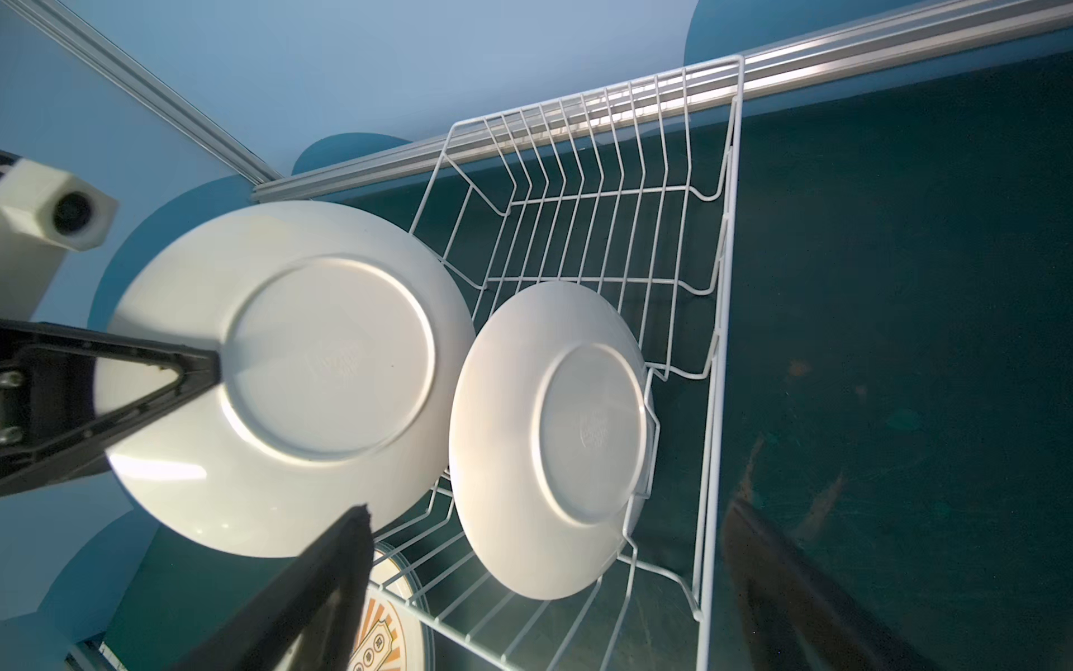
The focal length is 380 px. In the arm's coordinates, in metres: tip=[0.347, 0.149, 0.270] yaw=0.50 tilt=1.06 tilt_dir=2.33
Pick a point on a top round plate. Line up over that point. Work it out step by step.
Top round plate: pixel (549, 420)
Where the gripper would land: (670, 538)
Error right in the picture ≈ -0.039 m
Error up in the picture ≈ 0.054 m
Picture right, in the arm's axes = (cos(yaw), sin(yaw)) = (cos(0.50), sin(0.50)) = (0.878, 0.479)
Picture up, in the arm's axes = (-sin(yaw), cos(yaw)) = (-0.479, 0.878)
Move = error right * picture right + error up * picture up = -0.039 * (0.878, 0.479) + 0.054 * (-0.479, 0.878) = (-0.060, 0.029) m
New position = tip + move = (0.347, 0.149) + (-0.060, 0.029) = (0.287, 0.178) m
Length of the move = sqrt((-0.060)^2 + 0.029^2) = 0.067 m
Lined up before moving (within 0.02 m)? 0.067 >= 0.02, so no
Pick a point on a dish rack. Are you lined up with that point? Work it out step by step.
Dish rack: pixel (612, 225)
Where the gripper would land: (670, 538)
Error right in the picture ≈ -0.009 m
Error up in the picture ≈ 0.294 m
Picture right, in the arm's axes = (cos(yaw), sin(yaw)) = (cos(0.50), sin(0.50)) = (0.878, 0.479)
Picture up, in the arm's axes = (-sin(yaw), cos(yaw)) = (-0.479, 0.878)
Move = error right * picture right + error up * picture up = -0.009 * (0.878, 0.479) + 0.294 * (-0.479, 0.878) = (-0.149, 0.254) m
New position = tip + move = (0.347, 0.149) + (-0.149, 0.254) = (0.198, 0.403) m
Length of the move = sqrt((-0.149)^2 + 0.254^2) = 0.294 m
Lined up (within 0.02 m)? 0.294 >= 0.02, so no
